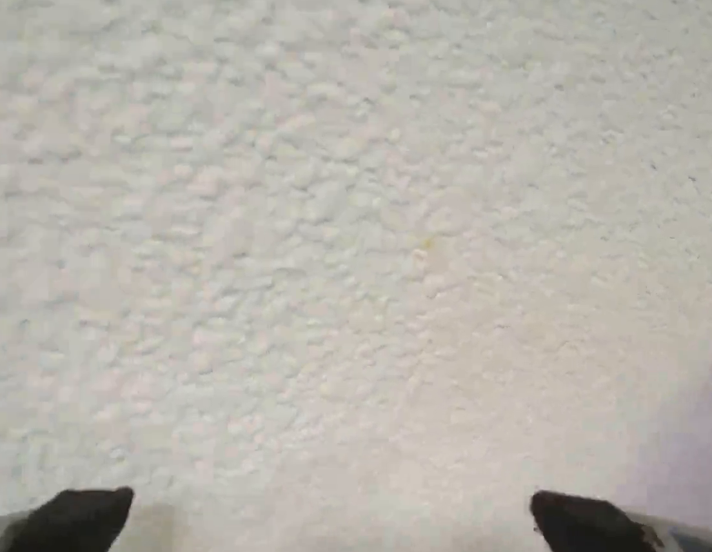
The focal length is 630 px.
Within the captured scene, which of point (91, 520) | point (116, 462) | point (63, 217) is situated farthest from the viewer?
point (116, 462)

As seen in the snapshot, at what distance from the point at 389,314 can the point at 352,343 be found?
0.01m

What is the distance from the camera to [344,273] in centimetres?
14.5

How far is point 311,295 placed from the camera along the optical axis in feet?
0.47

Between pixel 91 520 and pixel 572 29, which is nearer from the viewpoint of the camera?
pixel 91 520

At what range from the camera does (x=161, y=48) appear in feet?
0.36

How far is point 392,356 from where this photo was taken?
162 mm

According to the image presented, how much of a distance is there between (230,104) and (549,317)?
116 millimetres

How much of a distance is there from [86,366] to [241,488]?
0.05m

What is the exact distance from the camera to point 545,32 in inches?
5.86

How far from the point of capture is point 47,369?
0.388 feet

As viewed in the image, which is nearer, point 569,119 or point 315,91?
point 315,91

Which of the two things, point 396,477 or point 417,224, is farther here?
point 396,477

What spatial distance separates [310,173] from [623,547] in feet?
0.29

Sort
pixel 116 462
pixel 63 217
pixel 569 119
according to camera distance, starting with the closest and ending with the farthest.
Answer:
pixel 63 217 → pixel 116 462 → pixel 569 119

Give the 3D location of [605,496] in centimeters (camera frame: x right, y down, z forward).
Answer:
(10.3, 8.9, 24.8)

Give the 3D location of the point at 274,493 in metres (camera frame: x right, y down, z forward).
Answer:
(-0.021, 0.057, 0.160)

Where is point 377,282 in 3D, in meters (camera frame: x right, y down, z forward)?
(0.006, 0.001, 0.151)

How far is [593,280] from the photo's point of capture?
7.51 inches

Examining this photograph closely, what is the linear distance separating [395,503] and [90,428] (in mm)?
98

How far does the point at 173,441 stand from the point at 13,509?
3.7 centimetres

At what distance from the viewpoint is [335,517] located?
174 mm

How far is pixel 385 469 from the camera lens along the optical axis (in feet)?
0.58
